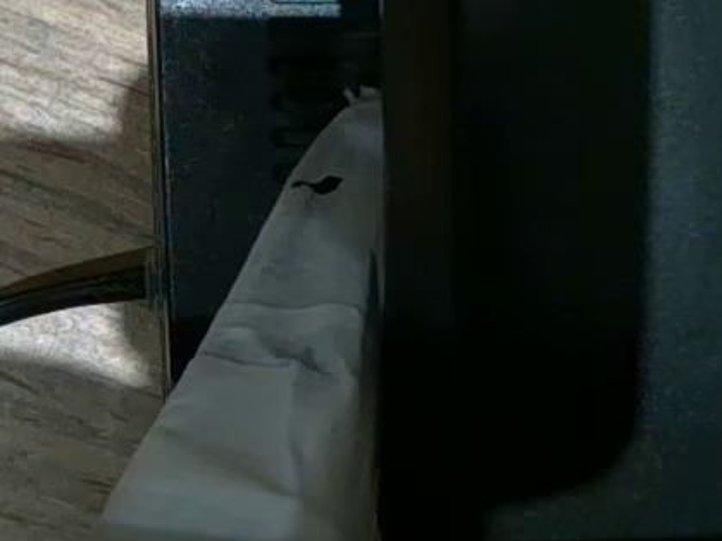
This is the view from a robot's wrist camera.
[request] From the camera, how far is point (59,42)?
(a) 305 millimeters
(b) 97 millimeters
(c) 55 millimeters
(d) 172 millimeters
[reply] d
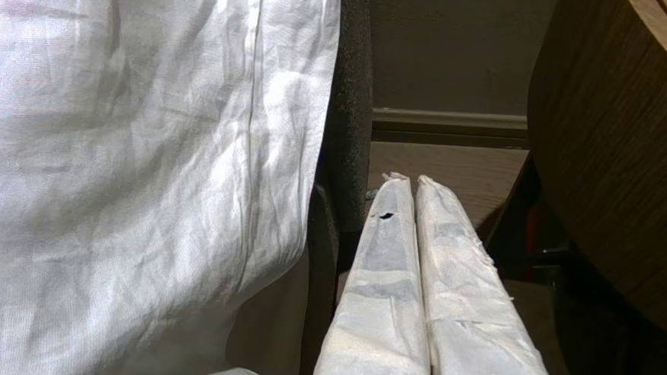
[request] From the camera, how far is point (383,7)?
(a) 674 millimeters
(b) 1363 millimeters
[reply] a
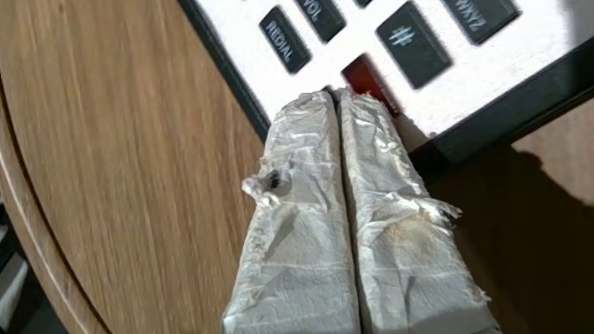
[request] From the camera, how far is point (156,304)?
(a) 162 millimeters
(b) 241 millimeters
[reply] b
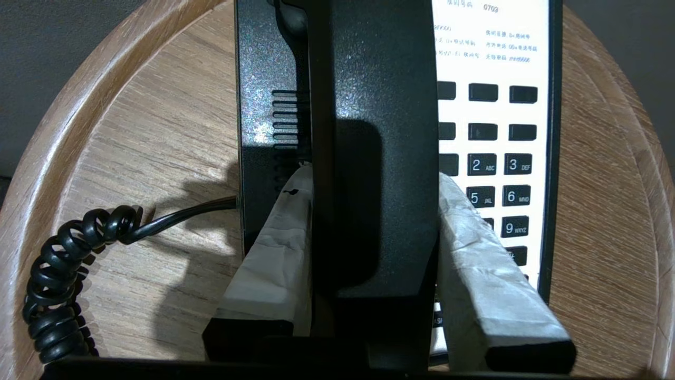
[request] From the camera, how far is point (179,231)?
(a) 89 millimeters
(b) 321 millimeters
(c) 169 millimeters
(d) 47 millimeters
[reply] c
